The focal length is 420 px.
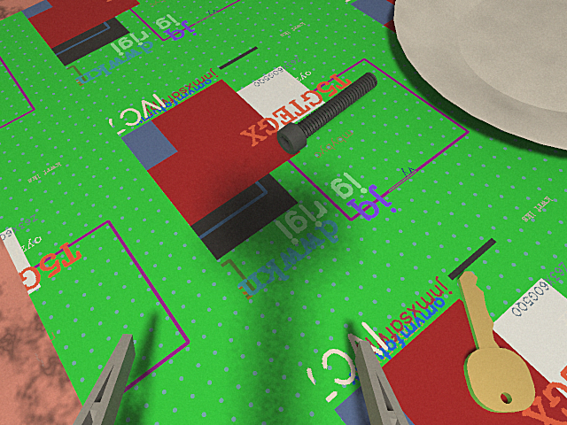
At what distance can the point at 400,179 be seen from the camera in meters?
0.222

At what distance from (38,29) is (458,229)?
309mm

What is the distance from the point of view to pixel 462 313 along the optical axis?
0.187 metres

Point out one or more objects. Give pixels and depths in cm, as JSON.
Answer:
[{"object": "key", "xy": [492, 360], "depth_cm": 17.4}, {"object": "plate", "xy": [525, 65], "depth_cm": 25.6}, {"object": "bolt", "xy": [323, 114], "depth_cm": 23.0}]

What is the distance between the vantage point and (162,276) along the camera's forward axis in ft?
0.643

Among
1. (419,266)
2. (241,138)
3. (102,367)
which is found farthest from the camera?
(241,138)

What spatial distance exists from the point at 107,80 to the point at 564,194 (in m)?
0.266

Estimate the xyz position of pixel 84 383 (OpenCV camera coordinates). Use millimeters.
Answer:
(-84, 73, 172)

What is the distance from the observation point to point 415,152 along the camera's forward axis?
0.231m

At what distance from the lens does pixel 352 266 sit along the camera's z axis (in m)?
0.198

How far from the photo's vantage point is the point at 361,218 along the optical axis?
0.692ft

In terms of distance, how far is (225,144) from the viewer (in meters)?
0.236

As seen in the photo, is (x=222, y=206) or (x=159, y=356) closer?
(x=159, y=356)

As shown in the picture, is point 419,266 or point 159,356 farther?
point 419,266

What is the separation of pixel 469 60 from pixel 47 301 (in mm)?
267

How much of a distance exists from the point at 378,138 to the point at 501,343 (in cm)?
11.5

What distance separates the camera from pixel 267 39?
28.0 cm

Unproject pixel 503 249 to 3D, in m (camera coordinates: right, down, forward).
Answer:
(0.100, 0.017, 0.202)
